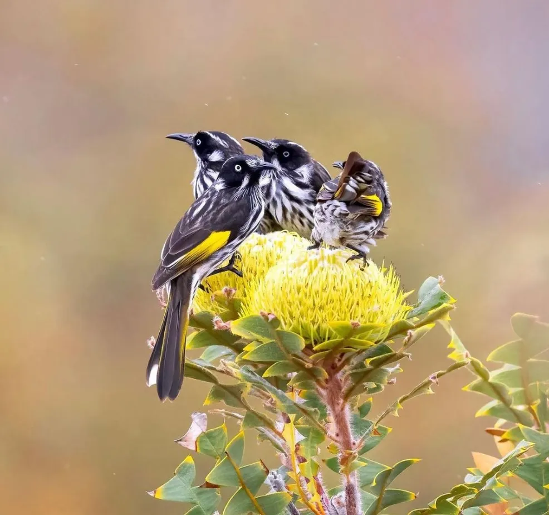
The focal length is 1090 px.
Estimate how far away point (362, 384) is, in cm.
55.9
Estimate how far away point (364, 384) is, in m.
0.559
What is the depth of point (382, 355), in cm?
54.7
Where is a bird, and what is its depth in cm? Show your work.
Position in the image: (203, 258)
Opposite edges: (148, 385), (246, 156)
Size in pixels = sqrt((246 - 148)^2 + (385 - 156)^2) = 249 px
True size: about 16.5 cm
Depth = focal length * true size / size in pixels = 1090 * 16.5 / 249 = 72.2 cm
